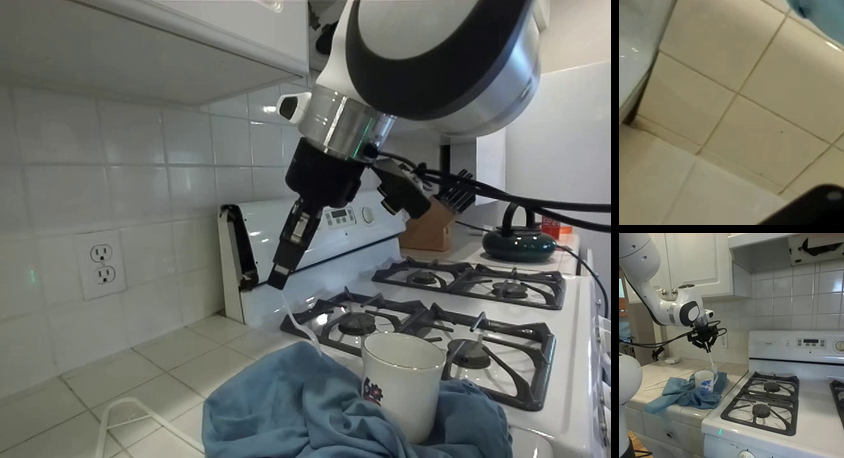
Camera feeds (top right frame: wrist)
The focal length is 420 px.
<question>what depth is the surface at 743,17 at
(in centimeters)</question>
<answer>35.7 centimeters</answer>
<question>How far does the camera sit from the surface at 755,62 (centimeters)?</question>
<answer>38.8 centimeters</answer>
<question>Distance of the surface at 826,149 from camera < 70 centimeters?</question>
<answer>yes</answer>
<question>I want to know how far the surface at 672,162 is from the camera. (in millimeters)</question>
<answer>519 millimeters</answer>
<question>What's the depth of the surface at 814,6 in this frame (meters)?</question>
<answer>0.274 meters</answer>
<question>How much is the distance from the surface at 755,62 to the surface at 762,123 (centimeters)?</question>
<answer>8.1 centimeters</answer>
